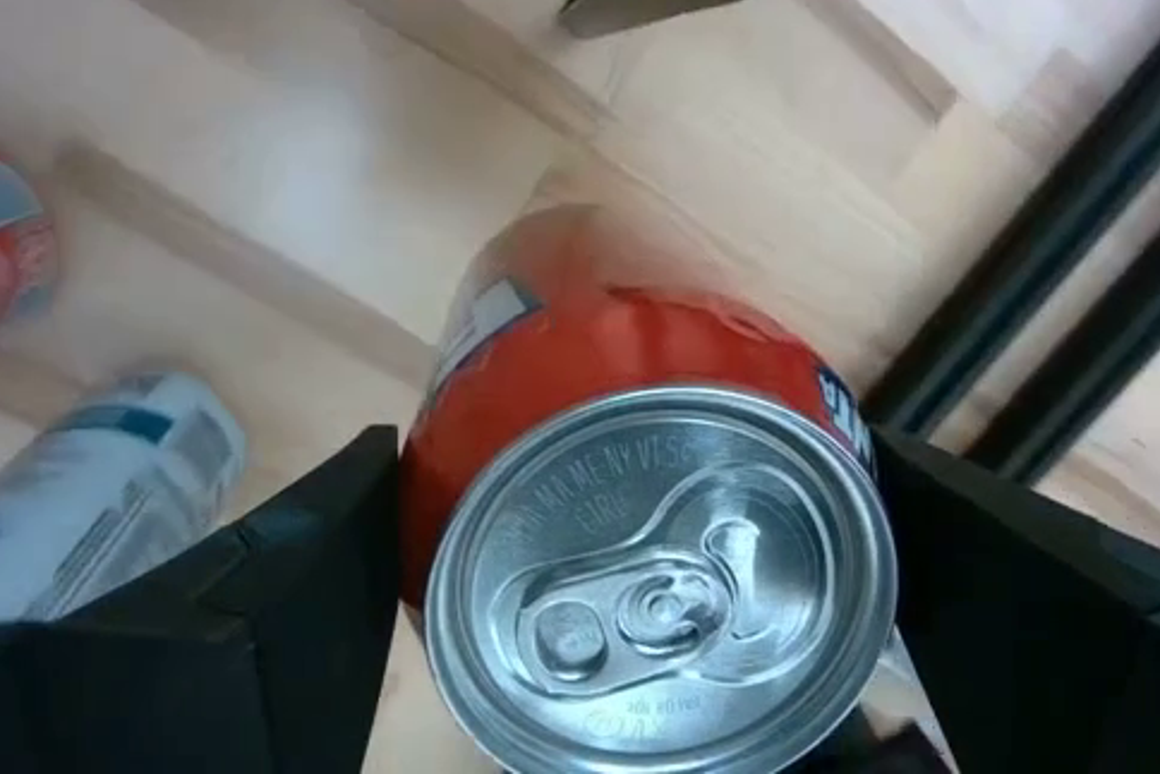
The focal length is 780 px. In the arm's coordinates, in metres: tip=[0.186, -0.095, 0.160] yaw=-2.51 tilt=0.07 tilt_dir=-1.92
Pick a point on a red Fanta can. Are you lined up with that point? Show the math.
Red Fanta can: at (650, 537)
Going straight down, the gripper lands at: (665, 472)
Offset right in the image ≈ -0.005 m
Offset up in the image ≈ 0.004 m
Image right, in the arm's axes = (cos(yaw), sin(yaw)) = (cos(-2.51), sin(-2.51)) = (-0.807, -0.590)
Image up, in the arm's axes = (-sin(yaw), cos(yaw)) = (0.590, -0.807)
Move = offset right × image right + offset up × image up = -0.005 × (-0.807, -0.590) + 0.004 × (0.590, -0.807) = (0.006, 0.000) m
New position = tip + move = (0.186, -0.095) + (0.006, 0.000) = (0.192, -0.095) m
Distance to move = √(0.006² + 0.000²) = 0.006 m
Lined up (within 0.02 m)? 0.006 < 0.02, so yes
